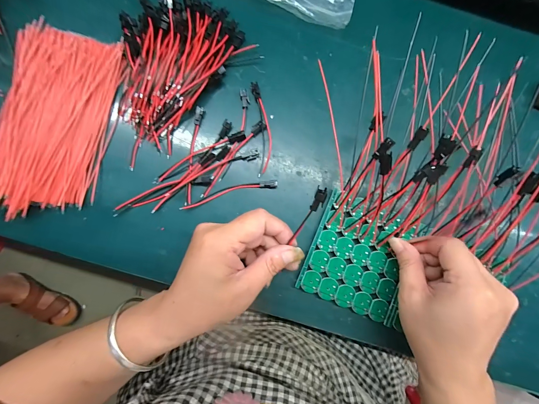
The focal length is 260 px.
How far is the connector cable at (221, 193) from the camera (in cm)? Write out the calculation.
Opposite edges: (179, 208), (277, 185)
Real size ~ 10.5 cm
Apparent size = sqrt((277 - 179)**2 + (208 - 185)**2) = 101 px
Depth = focal length * real size / apparent size = 260 * 10.5 / 101 = 27.0 cm
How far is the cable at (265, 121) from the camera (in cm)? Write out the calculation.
Opposite edges: (256, 82), (265, 171)
Real size ~ 9.5 cm
Apparent size = sqrt((265 - 256)**2 + (171 - 82)**2) = 89 px
Depth = focal length * real size / apparent size = 260 * 9.5 / 89 = 27.8 cm
